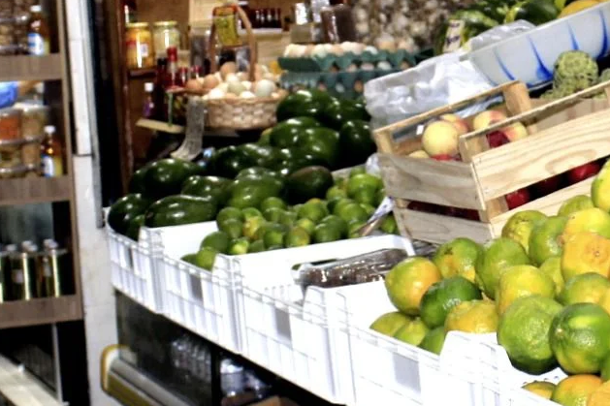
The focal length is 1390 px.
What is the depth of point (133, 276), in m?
4.13
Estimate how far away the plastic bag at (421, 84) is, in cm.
360.4
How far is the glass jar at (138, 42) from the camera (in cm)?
709.4
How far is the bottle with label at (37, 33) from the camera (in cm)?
536.7
